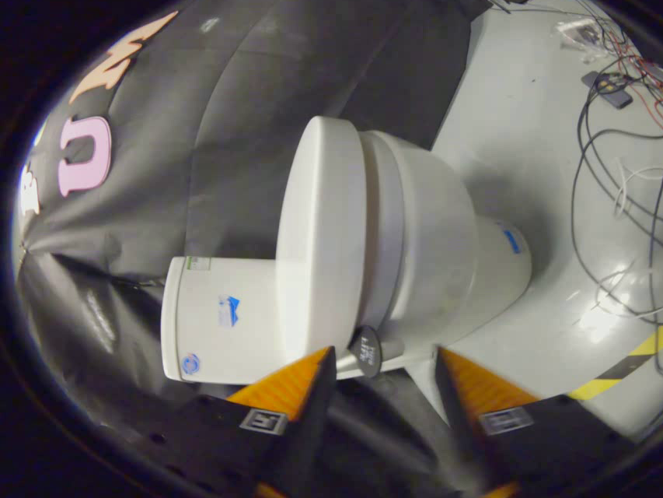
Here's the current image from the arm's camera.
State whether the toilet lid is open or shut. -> The toilet lid is shut.
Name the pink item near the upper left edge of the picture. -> A letter U
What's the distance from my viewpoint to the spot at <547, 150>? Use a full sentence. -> Measured from the camera, the spot at <547, 150> is 365 millimetres away.
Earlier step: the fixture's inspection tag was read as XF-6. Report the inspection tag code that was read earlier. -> The inspection tag code was XF-6.
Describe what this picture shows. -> A white toilet stands on a pale grey floor against a black sheet-like covering, with orange-and-black gripper fingers in the foreground and loose cables off to the right.
